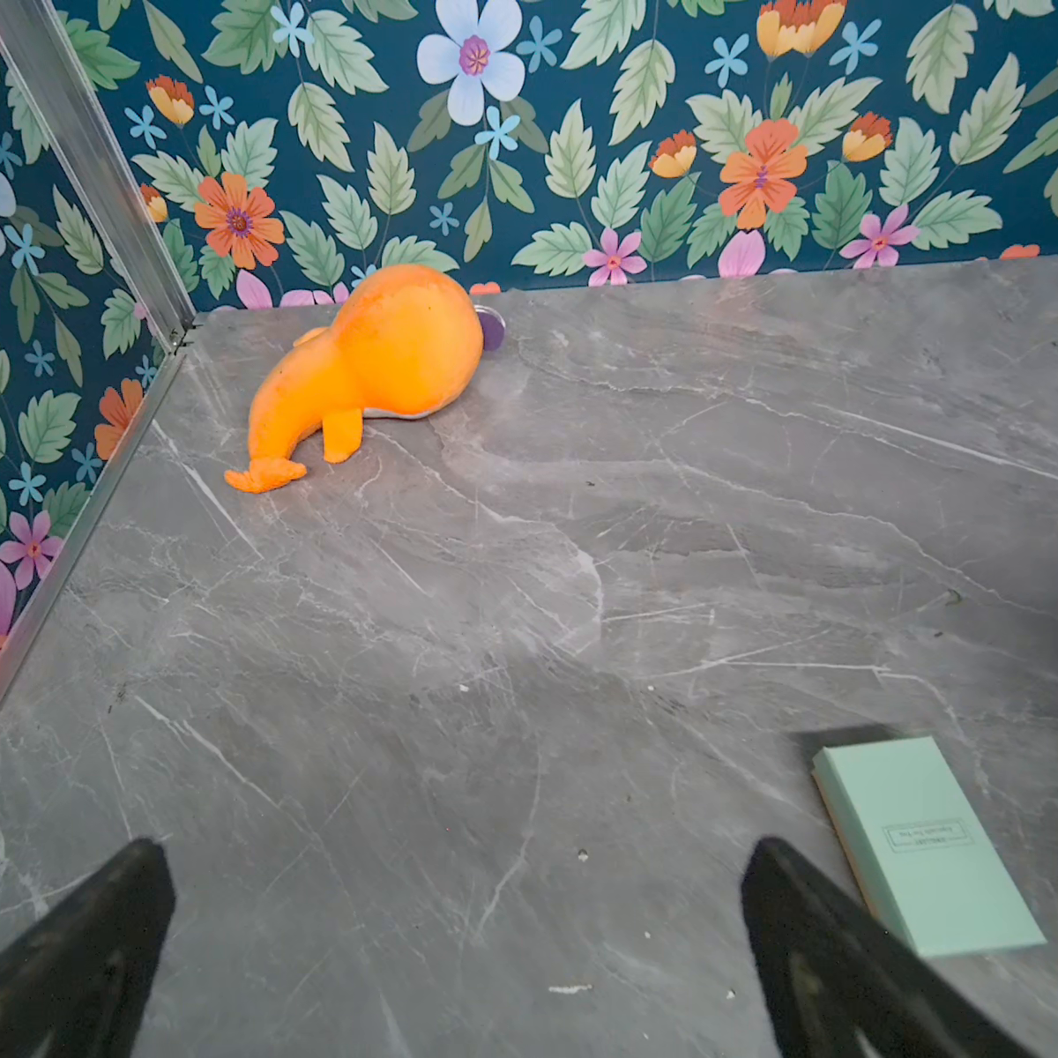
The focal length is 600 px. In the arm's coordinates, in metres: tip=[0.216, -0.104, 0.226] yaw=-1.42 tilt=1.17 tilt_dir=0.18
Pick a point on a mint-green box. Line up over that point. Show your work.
Mint-green box: at (932, 875)
Where the gripper would land: (509, 995)
Error right in the picture ≈ 0.179 m
Error up in the picture ≈ 0.034 m
Picture right, in the arm's axes = (cos(yaw), sin(yaw)) = (cos(-1.42), sin(-1.42)) = (0.150, -0.989)
Picture up, in the arm's axes = (-sin(yaw), cos(yaw)) = (0.989, 0.150)
Move = error right · picture right + error up · picture up = 0.179 · (0.150, -0.989) + 0.034 · (0.989, 0.150) = (0.060, -0.172) m
Target = tip + move = (0.216, -0.104) + (0.060, -0.172) = (0.276, -0.276) m
Distance to move = √(0.060² + (-0.172)²) = 0.182 m
Lined up already (within 0.02 m)? 0.182 ≥ 0.02, so no
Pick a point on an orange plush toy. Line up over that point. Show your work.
Orange plush toy: at (391, 361)
Where the gripper would land: (509, 995)
Error right in the picture ≈ -0.067 m
Error up in the picture ≈ 0.347 m
Picture right, in the arm's axes = (cos(yaw), sin(yaw)) = (cos(-1.42), sin(-1.42)) = (0.150, -0.989)
Picture up, in the arm's axes = (-sin(yaw), cos(yaw)) = (0.989, 0.150)
Move = error right · picture right + error up · picture up = -0.067 · (0.150, -0.989) + 0.347 · (0.989, 0.150) = (0.333, 0.118) m
Target = tip + move = (0.216, -0.104) + (0.333, 0.118) = (0.549, 0.014) m
Distance to move = √(0.333² + 0.118²) = 0.353 m
Lined up already (within 0.02 m)? 0.353 ≥ 0.02, so no
